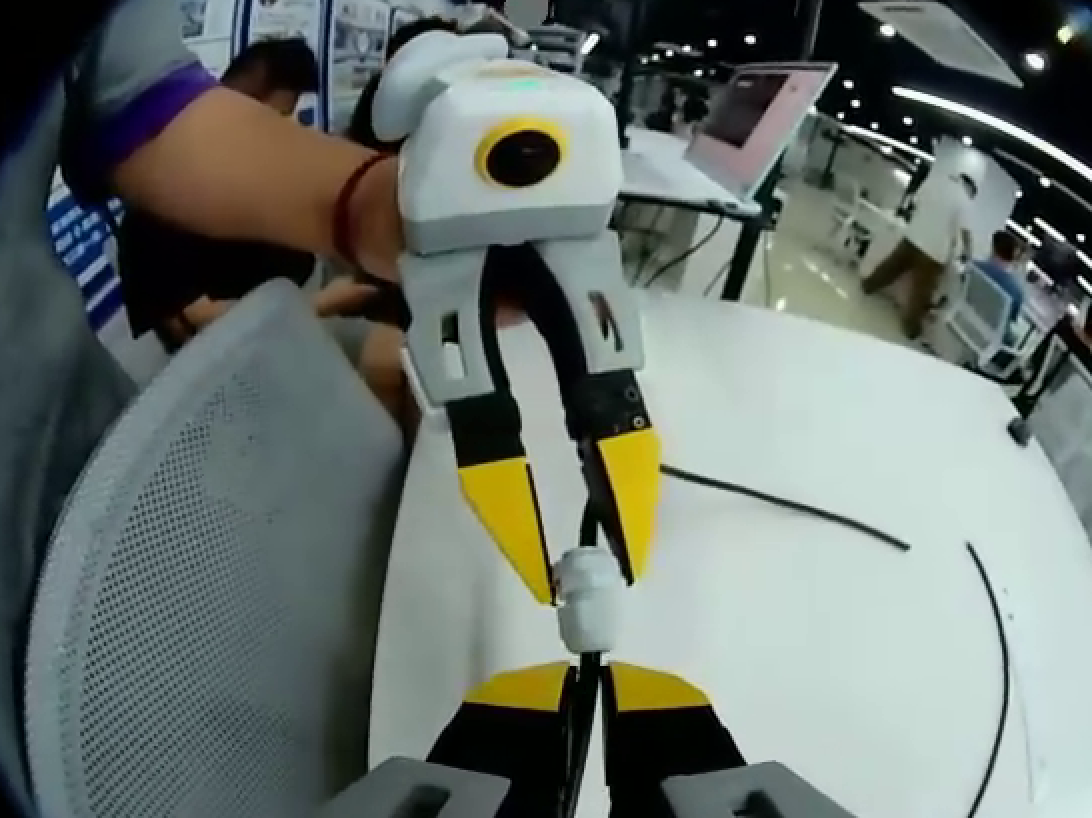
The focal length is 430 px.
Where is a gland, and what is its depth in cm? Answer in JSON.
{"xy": [591, 589], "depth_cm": 12.2}
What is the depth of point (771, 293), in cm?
255.2
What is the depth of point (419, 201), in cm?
11.0
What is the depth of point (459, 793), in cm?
4.8
